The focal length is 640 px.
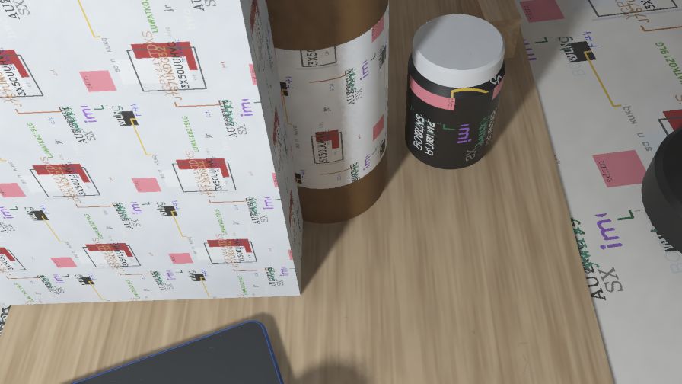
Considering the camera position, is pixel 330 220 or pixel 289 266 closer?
pixel 289 266

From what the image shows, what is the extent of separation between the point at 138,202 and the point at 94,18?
11.6 cm

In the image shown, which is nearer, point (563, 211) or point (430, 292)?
point (430, 292)

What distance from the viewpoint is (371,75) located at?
36.0 cm

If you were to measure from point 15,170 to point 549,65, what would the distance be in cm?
41.5

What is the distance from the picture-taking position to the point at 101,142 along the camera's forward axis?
29.7 centimetres

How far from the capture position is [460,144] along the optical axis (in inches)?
17.53

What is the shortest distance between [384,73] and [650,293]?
21.9 cm

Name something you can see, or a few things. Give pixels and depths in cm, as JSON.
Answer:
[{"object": "jar", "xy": [454, 90], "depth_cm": 41.0}]

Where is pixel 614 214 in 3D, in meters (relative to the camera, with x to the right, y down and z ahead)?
(0.190, 0.016, 0.446)

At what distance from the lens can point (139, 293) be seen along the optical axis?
41.1cm

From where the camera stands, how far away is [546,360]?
0.382 meters

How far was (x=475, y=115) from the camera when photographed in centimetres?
42.5

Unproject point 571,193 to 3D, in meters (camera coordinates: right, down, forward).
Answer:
(0.164, 0.001, 0.458)

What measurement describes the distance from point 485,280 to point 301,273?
12.1 cm

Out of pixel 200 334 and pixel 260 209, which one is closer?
pixel 260 209

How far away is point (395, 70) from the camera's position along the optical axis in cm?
54.2

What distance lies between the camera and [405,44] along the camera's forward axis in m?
0.562
